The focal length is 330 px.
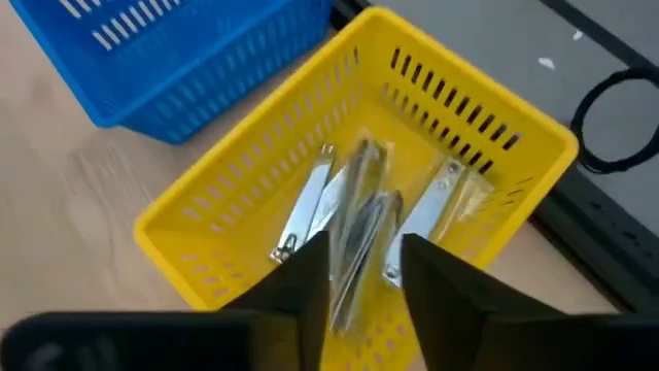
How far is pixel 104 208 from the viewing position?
0.663 feet

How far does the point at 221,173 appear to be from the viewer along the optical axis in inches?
6.01

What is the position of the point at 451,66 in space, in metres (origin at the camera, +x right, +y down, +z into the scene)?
(0.054, -0.055, 0.150)

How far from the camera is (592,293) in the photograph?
167 millimetres

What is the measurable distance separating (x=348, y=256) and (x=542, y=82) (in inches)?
46.62

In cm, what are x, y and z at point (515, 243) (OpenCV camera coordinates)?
(9.9, 3.0, 17.8)

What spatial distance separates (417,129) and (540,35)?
123.5 cm

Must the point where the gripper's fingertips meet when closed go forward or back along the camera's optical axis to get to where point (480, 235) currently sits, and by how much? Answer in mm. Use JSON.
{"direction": "forward", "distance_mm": 35}

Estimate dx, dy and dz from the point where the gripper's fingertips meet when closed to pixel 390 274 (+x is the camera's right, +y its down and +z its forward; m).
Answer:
(0.019, 0.024, 0.054)

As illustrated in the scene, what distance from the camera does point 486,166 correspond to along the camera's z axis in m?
0.18

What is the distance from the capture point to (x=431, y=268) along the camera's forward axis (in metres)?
0.08

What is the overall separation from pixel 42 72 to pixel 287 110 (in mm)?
210

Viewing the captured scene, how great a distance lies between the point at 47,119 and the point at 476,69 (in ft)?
0.88

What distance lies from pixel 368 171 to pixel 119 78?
0.590 feet

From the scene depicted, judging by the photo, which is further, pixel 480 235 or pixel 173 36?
pixel 173 36

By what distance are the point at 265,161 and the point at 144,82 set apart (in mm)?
122

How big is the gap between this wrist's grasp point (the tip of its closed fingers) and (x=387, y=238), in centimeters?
6.6

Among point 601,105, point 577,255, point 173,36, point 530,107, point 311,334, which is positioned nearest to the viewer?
point 311,334

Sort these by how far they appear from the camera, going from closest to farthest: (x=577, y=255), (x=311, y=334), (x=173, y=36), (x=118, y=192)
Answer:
(x=311, y=334) < (x=577, y=255) < (x=118, y=192) < (x=173, y=36)

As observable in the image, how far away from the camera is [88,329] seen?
0.03 m

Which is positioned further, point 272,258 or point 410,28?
point 272,258

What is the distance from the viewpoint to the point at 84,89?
161 millimetres

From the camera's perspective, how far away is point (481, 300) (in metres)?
0.06

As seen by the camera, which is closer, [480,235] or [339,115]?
[480,235]

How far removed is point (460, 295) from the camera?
6.3 cm

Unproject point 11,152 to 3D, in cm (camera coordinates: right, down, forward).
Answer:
(-21.1, -2.4, 21.9)

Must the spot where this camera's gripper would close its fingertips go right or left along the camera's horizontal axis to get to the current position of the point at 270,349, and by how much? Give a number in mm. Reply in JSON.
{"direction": "left", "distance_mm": 18}
